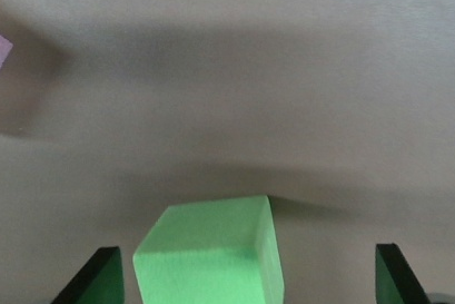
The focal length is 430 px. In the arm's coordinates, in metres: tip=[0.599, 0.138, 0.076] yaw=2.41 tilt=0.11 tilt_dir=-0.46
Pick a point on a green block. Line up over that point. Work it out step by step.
Green block: at (213, 276)
Spot straight below the gripper: (253, 240)
Offset right in the image ≈ -0.016 m
Offset up in the image ≈ -0.015 m
Image right, in the arm's axes = (cos(yaw), sin(yaw)) = (cos(2.41), sin(2.41)) = (-0.744, 0.668)
Image up, in the arm's axes = (-sin(yaw), cos(yaw)) = (-0.668, -0.744)
Move = offset right * image right + offset up * image up = -0.016 * (-0.744, 0.668) + (-0.015) * (-0.668, -0.744) = (0.022, 0.000) m
Target = tip + move = (0.599, 0.138) + (0.022, 0.000) = (0.621, 0.138) m
Distance to move = sqrt(0.022^2 + 0.000^2) = 0.022 m
Already lined up (within 0.02 m)? 0.022 >= 0.02, so no
